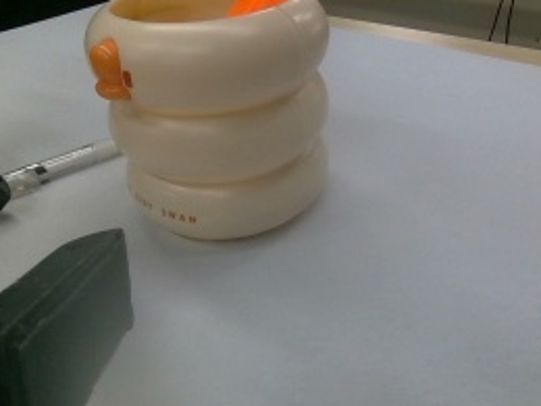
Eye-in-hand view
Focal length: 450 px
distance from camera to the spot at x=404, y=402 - 145 mm
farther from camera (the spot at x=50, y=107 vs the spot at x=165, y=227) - the spot at x=50, y=107
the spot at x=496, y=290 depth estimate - 179 mm
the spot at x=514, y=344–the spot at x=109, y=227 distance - 190 mm
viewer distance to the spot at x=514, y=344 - 159 mm
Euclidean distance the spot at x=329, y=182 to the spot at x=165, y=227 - 91 mm
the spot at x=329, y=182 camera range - 250 mm
